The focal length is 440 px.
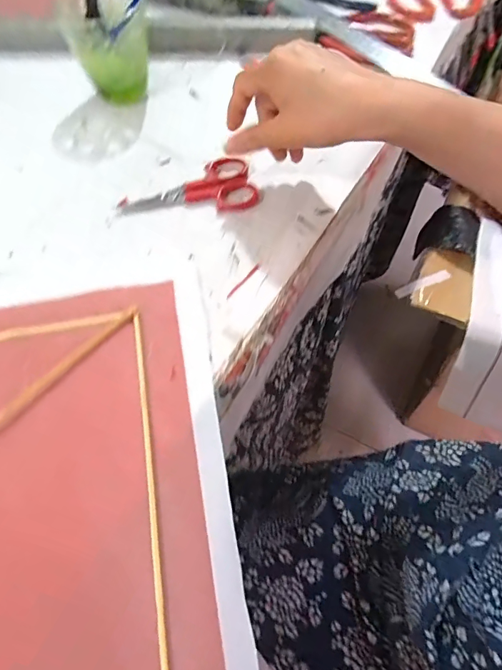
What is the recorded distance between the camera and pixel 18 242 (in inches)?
15.59

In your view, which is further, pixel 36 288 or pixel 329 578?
pixel 329 578

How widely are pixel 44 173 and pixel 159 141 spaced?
0.11 m

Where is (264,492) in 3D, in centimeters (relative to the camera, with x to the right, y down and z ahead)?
(1.7, 19.5, 53.2)

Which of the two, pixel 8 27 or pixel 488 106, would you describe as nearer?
pixel 488 106

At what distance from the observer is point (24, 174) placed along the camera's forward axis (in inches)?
17.42

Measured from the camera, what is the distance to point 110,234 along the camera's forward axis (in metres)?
0.39

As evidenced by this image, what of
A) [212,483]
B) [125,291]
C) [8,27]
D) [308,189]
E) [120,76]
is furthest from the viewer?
[8,27]

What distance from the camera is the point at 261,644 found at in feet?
1.52

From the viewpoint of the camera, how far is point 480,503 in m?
0.39

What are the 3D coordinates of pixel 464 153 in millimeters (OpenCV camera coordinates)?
(155, -131, 318)

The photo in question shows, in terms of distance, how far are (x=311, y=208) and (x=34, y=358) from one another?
0.844 feet

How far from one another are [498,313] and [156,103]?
0.48 meters

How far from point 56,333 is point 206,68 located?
14.44 inches

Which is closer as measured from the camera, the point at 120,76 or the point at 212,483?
the point at 212,483

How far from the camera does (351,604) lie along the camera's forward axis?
0.47 m

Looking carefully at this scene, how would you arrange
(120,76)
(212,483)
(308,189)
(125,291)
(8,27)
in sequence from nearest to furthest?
(212,483) < (125,291) < (308,189) < (120,76) < (8,27)

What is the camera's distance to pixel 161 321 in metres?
0.34

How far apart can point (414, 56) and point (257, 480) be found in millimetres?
526

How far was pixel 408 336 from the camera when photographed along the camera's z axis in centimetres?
90.8

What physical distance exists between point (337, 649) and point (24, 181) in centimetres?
57.1

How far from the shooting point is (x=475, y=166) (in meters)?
0.32

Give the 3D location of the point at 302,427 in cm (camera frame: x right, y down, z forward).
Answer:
(10.0, 18.0, 83.9)
